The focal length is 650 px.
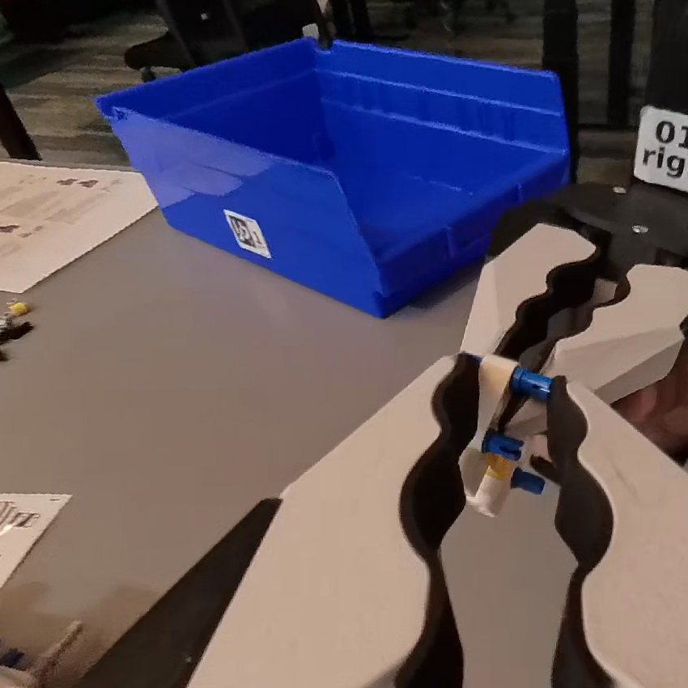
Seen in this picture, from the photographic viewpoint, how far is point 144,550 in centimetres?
32.9

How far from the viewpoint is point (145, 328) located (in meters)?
0.50

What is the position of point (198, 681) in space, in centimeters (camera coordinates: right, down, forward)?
(-1.5, 3.7, 7.1)

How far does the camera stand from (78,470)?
390 mm

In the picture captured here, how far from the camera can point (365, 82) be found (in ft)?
2.12

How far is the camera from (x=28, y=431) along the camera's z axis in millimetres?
429

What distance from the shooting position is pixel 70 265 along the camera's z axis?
0.61 m

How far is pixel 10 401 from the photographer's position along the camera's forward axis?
460mm

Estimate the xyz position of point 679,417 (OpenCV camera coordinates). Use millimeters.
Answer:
(146, 31, 257)

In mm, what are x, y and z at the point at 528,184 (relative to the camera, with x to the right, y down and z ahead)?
(138, -114, 478)

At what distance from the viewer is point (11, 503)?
37.8 centimetres

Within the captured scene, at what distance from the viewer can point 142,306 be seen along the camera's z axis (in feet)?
1.74
